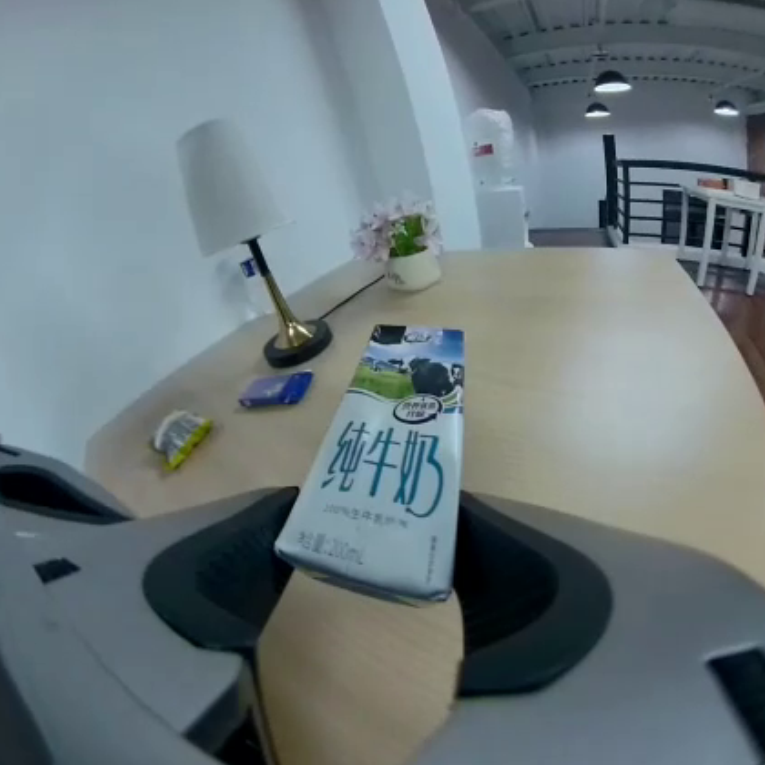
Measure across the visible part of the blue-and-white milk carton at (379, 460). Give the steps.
Physical size ≈ 4.7 cm
Edges: (317, 455), (461, 467)
Size in the image = √((461 - 317)² + (467 - 455)²) = 144 px
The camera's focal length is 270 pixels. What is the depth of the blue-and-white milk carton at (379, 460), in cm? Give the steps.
Depth = focal length × physical size / size in the image = 270 × 4.7 / 144 = 8.8 cm
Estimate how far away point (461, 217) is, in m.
1.221
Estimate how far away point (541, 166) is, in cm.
426.4
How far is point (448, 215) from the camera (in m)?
1.101
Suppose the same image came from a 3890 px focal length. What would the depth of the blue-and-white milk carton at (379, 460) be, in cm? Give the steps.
Depth = focal length × physical size / size in the image = 3890 × 4.7 / 144 = 127.0 cm
